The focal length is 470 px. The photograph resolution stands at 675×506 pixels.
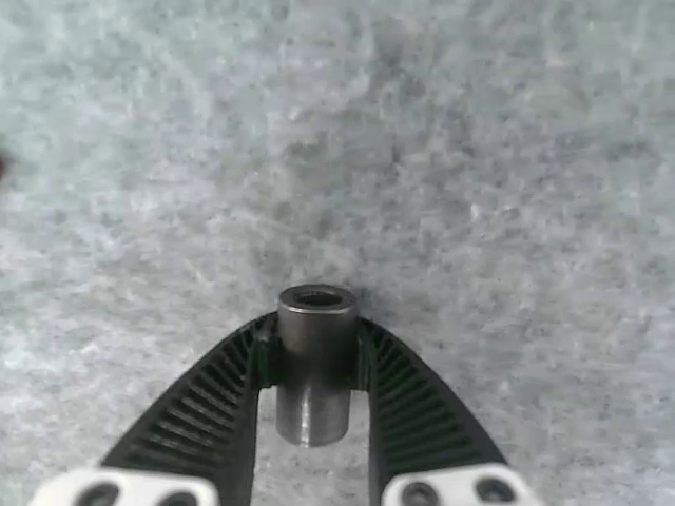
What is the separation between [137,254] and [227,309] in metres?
0.026

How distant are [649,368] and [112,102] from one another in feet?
0.487

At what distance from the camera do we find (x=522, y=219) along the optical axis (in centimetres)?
11.3

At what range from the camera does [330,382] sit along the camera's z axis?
0.109 meters

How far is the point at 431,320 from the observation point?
0.122m

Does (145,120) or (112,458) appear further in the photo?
(145,120)

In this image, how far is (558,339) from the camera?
0.404ft

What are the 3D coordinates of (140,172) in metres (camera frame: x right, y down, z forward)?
(-0.049, -0.019, 0.112)

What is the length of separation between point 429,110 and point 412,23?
0.058ft

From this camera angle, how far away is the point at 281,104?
0.106m

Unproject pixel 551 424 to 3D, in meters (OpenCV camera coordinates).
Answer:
(0.056, 0.047, 0.132)

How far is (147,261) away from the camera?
0.119 meters

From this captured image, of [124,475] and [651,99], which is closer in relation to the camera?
[124,475]

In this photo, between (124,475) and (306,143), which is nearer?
(124,475)

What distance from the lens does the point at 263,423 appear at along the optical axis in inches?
5.22

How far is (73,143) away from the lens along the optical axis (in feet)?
0.362

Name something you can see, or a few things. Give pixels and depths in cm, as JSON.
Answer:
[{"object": "dark metal sleeve", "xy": [313, 364], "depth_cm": 10.7}]

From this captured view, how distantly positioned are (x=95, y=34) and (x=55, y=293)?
6.4 centimetres
